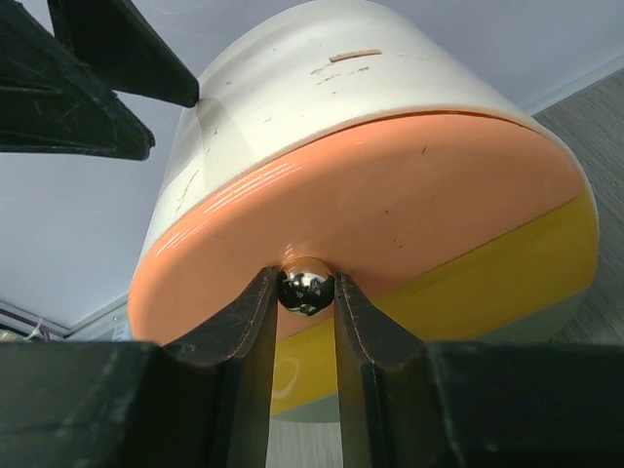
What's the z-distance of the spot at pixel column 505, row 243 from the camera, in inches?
It's about 6 inches away.
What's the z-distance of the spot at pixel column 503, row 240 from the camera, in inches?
It's about 6 inches away.
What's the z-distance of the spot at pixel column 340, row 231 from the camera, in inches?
It's about 5 inches away.
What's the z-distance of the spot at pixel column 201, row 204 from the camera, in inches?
It's about 5 inches away.
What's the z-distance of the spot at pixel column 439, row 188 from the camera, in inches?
It's about 5 inches away.
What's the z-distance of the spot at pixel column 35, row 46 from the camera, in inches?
It's about 5 inches away.
